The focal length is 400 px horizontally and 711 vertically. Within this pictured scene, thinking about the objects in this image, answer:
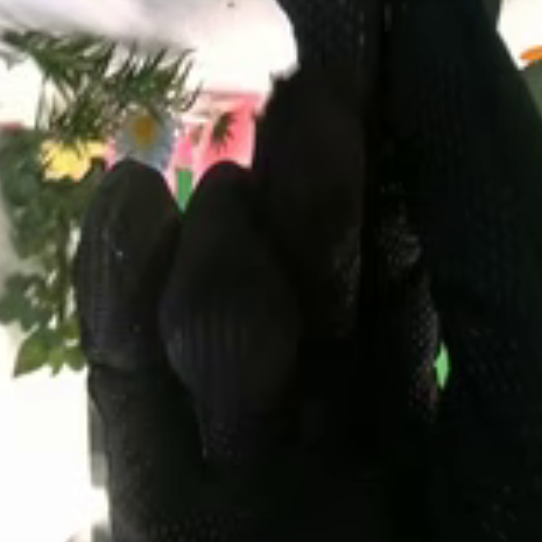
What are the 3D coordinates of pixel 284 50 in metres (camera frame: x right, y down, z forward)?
(0.006, -0.050, 0.155)

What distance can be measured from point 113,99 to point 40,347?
3.190 metres

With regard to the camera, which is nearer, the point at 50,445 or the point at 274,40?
the point at 274,40

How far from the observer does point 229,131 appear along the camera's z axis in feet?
0.758

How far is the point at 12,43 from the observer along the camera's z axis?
0.412ft

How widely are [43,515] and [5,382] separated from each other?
2.303 ft

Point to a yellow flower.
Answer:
[71,159]

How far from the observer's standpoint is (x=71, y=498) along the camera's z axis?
133.40 inches

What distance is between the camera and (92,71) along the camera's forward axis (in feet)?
0.454

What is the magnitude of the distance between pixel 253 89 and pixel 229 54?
0.046 m

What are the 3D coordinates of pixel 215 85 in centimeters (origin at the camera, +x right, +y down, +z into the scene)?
(-2.7, -5.0, 19.1)

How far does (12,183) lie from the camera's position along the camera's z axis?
2752 millimetres

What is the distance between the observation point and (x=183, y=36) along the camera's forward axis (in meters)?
0.139

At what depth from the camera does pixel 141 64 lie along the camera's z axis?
0.147 m

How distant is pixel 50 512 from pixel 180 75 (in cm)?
367.3

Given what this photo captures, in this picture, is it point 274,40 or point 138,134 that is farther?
point 138,134

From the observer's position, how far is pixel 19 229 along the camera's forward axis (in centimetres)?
279.9
